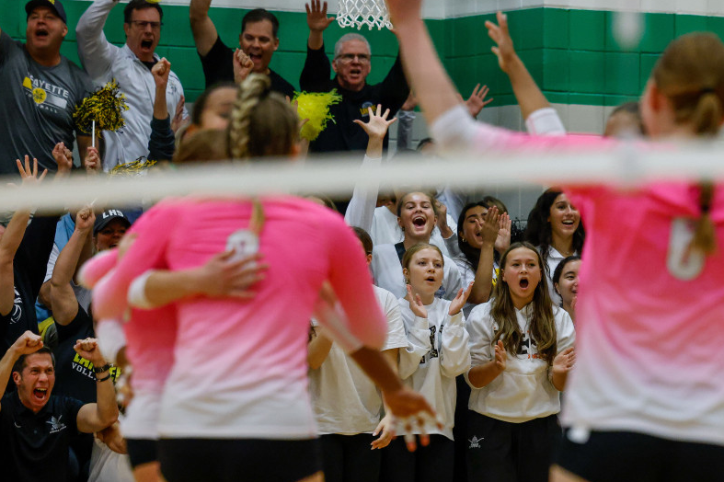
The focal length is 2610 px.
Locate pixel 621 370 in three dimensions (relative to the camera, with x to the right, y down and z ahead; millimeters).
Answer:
(554, 276, 5555)

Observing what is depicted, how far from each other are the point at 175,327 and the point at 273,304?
3.14 feet

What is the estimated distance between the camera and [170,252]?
6.32 meters

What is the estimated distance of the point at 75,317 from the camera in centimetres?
1515

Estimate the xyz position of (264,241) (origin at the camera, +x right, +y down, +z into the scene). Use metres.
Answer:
(-0.23, 0.00, 6.12)

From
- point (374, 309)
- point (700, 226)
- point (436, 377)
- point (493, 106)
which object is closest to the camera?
point (700, 226)

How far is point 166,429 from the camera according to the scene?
611 centimetres

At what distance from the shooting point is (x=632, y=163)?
533 cm

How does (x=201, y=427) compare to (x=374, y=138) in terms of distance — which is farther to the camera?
(x=374, y=138)

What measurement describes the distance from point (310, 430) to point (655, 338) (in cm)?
98

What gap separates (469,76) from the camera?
21095 millimetres

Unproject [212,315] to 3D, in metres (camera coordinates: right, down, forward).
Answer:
(-0.35, 0.18, 6.11)

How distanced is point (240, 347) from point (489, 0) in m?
15.3

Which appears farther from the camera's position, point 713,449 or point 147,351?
point 147,351

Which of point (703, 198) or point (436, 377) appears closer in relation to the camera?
point (703, 198)

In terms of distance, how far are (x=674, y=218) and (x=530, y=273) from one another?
8732 mm

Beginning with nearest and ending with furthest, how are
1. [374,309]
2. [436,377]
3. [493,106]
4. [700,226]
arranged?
1. [700,226]
2. [374,309]
3. [436,377]
4. [493,106]

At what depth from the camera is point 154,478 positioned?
7151 millimetres

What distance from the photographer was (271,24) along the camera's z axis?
18.0 m

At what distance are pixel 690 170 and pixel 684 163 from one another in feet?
0.14

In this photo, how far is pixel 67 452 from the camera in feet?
46.3

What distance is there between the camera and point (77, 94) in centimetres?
1801

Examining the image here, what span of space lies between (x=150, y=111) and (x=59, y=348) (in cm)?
379
